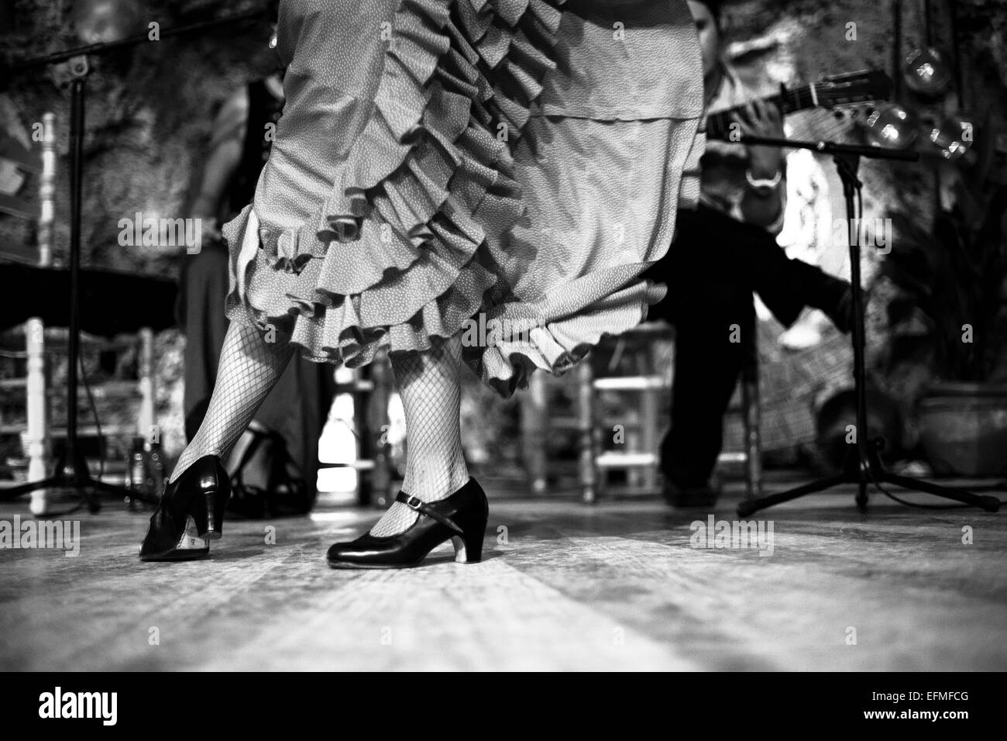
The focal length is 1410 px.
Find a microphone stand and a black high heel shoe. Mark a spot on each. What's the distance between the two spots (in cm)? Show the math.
Microphone stand: pixel (862, 449), depth ≈ 281.9 cm
Black high heel shoe: pixel (423, 533), depth ≈ 215.1 cm
Offset across the image ≈ 84.3 cm
Depth offset = 281.9 − 215.1 = 66.8 cm
Straight-line distance = √(offset across the image² + depth offset²) = √(84.3² + 66.8²) = 107.6 cm
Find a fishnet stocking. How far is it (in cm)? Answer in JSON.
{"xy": [429, 429], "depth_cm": 217.8}
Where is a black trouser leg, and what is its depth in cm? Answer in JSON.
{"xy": [702, 345], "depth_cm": 318.2}
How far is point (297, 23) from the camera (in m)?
2.221
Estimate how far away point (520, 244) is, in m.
2.325
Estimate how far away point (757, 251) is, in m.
3.140
